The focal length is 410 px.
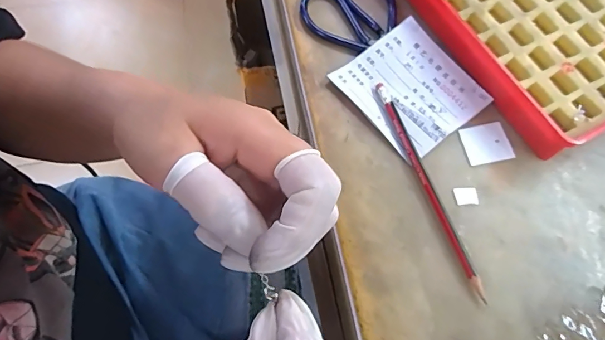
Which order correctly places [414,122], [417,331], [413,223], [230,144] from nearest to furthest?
[230,144] → [417,331] → [413,223] → [414,122]

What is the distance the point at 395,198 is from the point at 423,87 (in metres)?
0.096

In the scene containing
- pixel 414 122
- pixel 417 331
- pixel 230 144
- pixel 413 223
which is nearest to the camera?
pixel 230 144

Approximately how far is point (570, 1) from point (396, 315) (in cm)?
29.3

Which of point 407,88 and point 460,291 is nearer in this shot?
point 460,291

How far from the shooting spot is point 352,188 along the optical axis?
295 millimetres

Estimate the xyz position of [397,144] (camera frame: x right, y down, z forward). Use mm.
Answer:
(70, -19, 306)

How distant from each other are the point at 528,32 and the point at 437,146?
123mm

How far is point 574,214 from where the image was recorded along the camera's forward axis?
291 millimetres

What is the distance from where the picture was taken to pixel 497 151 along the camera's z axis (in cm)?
30.9

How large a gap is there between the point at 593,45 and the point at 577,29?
0.058 feet

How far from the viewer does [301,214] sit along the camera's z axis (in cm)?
15.1

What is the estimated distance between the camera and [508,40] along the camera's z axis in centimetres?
31.9

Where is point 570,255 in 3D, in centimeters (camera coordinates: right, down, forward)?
(18.0, 5.7, 27.9)

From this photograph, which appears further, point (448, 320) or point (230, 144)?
point (448, 320)

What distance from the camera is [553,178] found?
0.302 m

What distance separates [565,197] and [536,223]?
0.034 meters

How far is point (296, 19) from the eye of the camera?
356 mm

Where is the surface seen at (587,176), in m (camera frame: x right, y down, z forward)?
(0.210, 0.005, 0.306)

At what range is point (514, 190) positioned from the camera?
11.66 inches

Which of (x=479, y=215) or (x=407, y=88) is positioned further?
(x=407, y=88)

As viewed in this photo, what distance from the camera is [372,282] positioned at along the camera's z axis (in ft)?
0.872

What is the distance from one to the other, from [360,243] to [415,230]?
0.128ft
